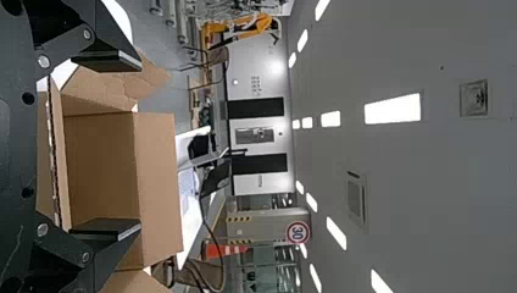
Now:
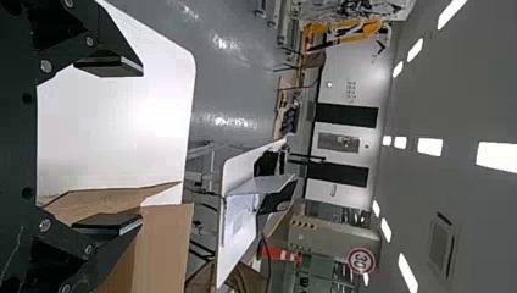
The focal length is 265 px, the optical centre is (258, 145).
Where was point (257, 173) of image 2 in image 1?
[192, 156]
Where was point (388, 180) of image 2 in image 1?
[304, 158]
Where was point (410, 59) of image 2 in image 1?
[300, 49]
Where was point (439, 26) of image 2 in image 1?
[317, 17]
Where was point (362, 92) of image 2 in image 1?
[266, 84]
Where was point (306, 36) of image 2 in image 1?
[205, 35]
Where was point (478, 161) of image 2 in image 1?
[367, 121]
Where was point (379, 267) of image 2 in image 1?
[313, 237]
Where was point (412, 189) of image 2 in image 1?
[325, 160]
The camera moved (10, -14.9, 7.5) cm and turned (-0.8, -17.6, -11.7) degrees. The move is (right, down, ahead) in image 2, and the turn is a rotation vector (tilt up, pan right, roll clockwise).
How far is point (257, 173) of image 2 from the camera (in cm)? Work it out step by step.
Match in image 1: (192, 156)
Lens distortion: small
Corrected for the turn = (192, 156) rotated by (0.8, 17.6, 11.7) degrees = (274, 147)
Disparity in y = 147 - 173 = -26 px
Pixels from centre = 147 - 145 = 2 px
Depth = (focal length × move down - pixels from centre × move ahead) / disparity = (265 × (-14.9) - 2 × 7.5) / (-26) = (-3948.5 - 15) / (-26) = -3963.5 / (-26) = 152.4 cm
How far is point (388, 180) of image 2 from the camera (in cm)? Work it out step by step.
Match in image 1: (304, 158)
Lens distortion: small
Corrected for the turn = (304, 158) rotated by (0.8, 17.6, 11.7) degrees = (391, 174)
Disparity in y = 174 - 180 = -6 px, too small to triangulate
Estimated depth ≈ 757.8 cm
